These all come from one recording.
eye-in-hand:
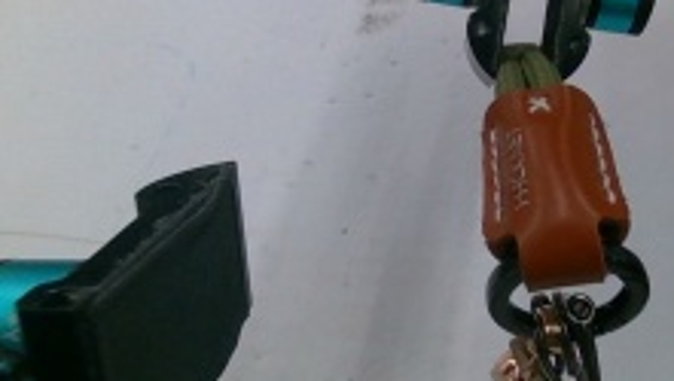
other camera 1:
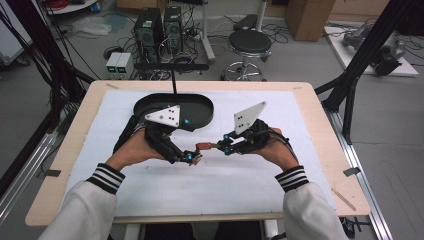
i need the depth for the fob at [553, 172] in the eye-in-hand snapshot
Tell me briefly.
Somewhere near 10.6 cm.
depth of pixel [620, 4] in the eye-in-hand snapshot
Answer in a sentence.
That's 14.3 cm.
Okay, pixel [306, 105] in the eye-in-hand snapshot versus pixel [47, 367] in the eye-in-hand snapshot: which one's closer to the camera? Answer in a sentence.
It looks like pixel [47, 367] in the eye-in-hand snapshot is nearer.
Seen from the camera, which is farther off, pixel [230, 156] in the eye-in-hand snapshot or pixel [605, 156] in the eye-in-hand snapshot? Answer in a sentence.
Pixel [230, 156] in the eye-in-hand snapshot lies farther out.
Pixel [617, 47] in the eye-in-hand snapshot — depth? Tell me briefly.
Depth: 34.9 cm.
